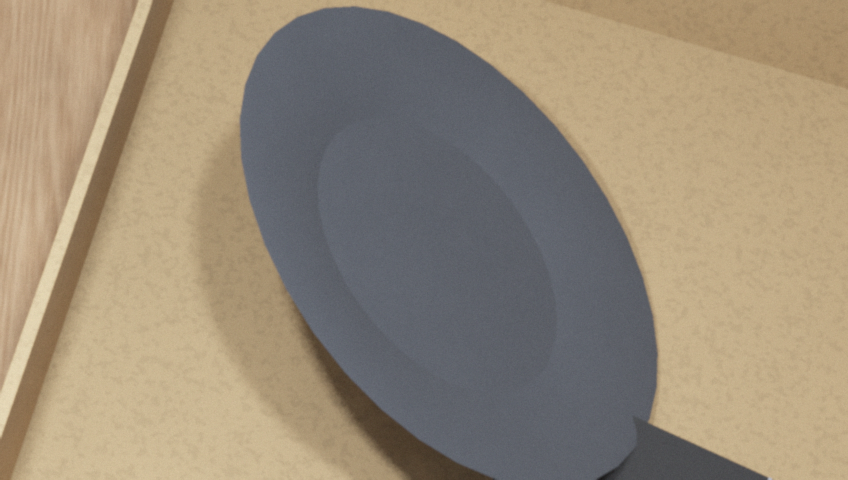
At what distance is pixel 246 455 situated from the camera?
140.7cm

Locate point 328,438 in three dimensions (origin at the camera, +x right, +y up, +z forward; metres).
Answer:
(-0.040, -0.083, 1.422)

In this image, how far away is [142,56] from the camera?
144.4 centimetres

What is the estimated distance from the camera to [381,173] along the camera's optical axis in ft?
4.721

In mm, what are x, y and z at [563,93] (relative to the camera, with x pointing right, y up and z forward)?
(65, 68, 1584)

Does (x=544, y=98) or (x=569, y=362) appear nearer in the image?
(x=569, y=362)

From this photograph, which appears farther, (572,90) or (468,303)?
(572,90)

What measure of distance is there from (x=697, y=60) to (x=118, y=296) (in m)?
0.330

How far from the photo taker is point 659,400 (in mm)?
1475

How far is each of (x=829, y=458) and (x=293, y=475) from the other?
0.785ft

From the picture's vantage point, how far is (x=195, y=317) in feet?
4.752

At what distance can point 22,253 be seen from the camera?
145.5 cm

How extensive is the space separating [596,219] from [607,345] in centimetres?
6.7

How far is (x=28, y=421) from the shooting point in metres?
1.380

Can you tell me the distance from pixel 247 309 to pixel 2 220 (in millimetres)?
112

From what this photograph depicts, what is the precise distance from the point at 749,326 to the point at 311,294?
250 millimetres

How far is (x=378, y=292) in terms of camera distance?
1396 mm

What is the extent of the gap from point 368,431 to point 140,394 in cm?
9.7

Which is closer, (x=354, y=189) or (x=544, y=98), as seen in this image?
(x=354, y=189)

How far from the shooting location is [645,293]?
59.28 inches

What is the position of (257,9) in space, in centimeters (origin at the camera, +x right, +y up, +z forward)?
(-7.7, 10.7, 157.7)
